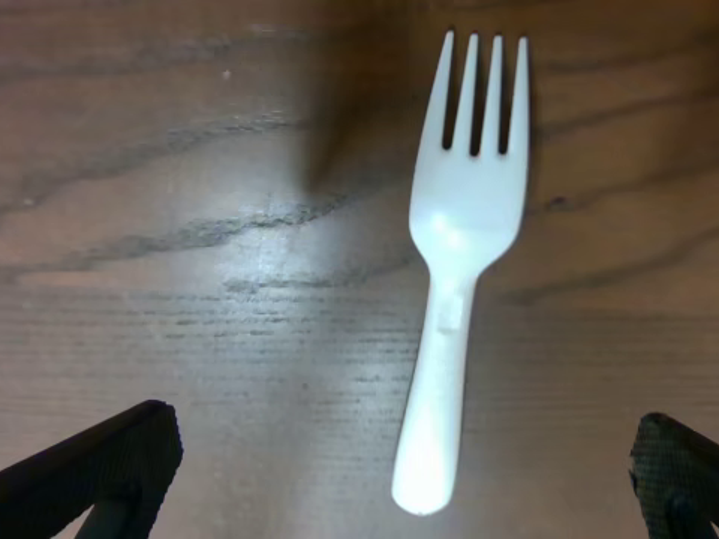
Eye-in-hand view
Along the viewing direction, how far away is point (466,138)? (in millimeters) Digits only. 107
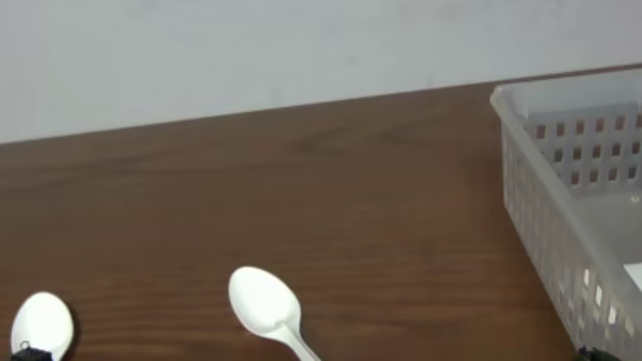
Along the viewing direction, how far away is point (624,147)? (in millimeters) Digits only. 382
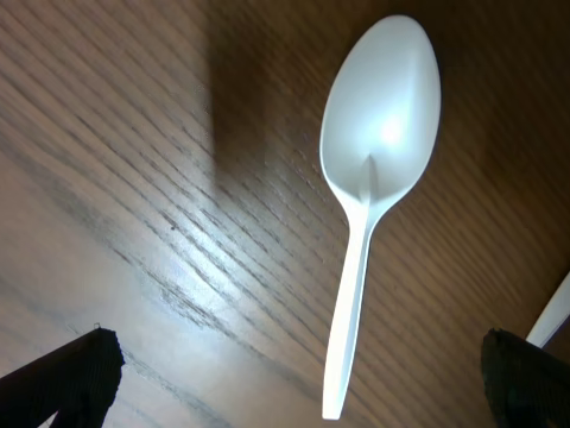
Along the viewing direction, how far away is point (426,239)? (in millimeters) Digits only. 148
